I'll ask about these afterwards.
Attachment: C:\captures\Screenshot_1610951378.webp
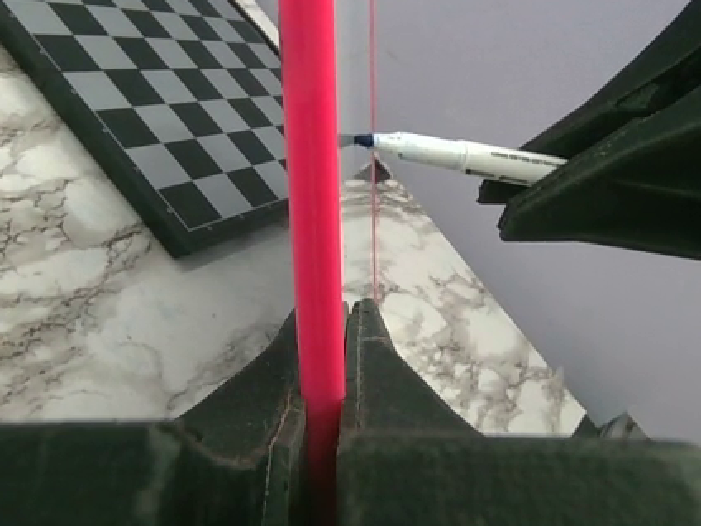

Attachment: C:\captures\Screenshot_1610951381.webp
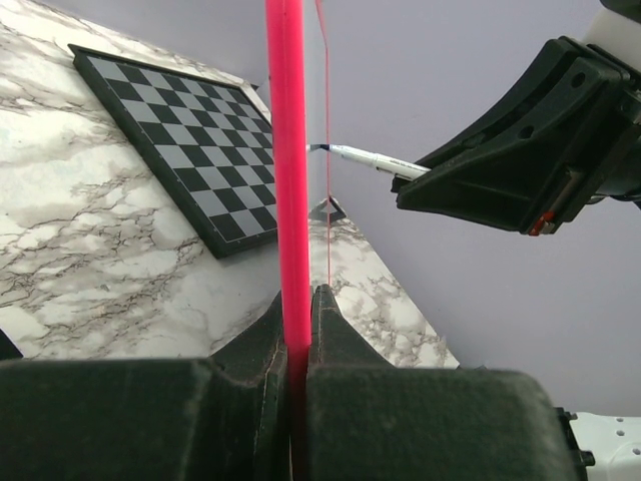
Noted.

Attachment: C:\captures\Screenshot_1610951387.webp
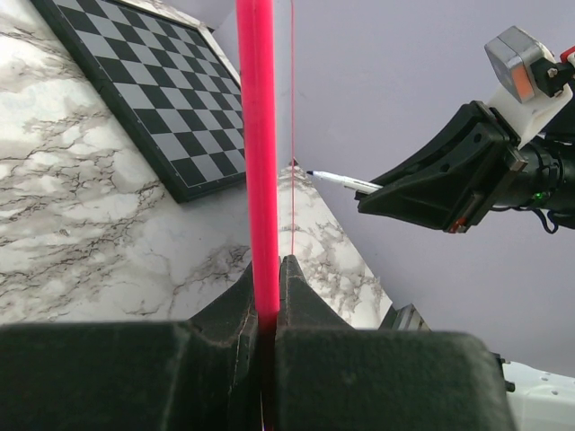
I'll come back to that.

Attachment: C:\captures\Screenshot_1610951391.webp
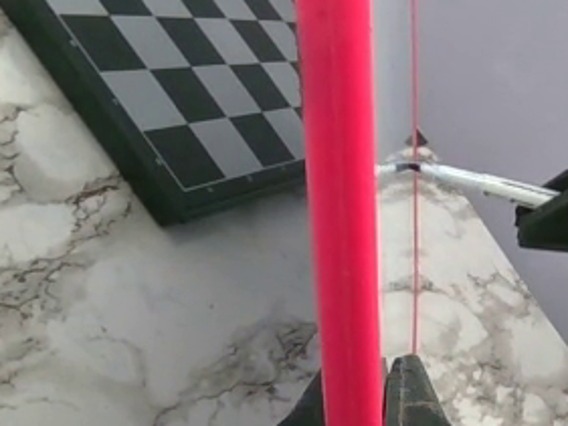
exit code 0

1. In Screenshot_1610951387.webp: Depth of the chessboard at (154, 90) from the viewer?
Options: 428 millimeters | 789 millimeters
428 millimeters
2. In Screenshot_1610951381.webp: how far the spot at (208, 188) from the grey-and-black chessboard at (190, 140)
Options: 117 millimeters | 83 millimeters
83 millimeters
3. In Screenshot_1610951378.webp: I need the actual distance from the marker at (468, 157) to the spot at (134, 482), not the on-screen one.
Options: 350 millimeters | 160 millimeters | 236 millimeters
160 millimeters
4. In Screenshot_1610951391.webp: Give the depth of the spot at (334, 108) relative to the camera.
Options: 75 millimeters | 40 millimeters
75 millimeters
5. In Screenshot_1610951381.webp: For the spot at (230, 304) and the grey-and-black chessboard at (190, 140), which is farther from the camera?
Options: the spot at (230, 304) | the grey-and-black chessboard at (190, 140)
the grey-and-black chessboard at (190, 140)
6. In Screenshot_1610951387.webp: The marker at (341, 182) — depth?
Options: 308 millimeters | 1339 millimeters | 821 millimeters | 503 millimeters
308 millimeters
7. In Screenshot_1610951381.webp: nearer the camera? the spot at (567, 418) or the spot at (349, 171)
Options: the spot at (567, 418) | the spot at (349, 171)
the spot at (567, 418)
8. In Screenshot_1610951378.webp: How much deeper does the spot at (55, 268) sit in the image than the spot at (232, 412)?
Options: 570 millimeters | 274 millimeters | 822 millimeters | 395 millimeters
274 millimeters
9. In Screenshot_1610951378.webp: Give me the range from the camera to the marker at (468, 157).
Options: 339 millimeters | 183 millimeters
183 millimeters
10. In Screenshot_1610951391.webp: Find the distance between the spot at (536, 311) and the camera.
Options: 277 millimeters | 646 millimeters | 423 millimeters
646 millimeters
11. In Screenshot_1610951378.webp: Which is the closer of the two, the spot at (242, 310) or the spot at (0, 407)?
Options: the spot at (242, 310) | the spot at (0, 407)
the spot at (0, 407)
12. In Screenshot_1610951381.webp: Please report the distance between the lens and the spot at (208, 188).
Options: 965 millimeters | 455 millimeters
455 millimeters
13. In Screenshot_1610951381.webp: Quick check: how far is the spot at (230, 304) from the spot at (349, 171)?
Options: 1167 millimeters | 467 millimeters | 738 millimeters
467 millimeters
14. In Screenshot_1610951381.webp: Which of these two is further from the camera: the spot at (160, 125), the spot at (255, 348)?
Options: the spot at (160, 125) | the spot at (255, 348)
the spot at (160, 125)
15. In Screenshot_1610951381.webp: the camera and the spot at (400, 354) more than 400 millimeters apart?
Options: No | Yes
Yes
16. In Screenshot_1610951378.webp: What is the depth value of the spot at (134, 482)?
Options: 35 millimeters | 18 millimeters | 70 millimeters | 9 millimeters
35 millimeters
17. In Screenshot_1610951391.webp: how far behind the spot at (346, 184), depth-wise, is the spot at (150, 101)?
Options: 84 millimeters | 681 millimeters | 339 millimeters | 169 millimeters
339 millimeters
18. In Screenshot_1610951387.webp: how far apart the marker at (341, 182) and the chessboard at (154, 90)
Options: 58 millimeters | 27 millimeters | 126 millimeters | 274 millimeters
274 millimeters
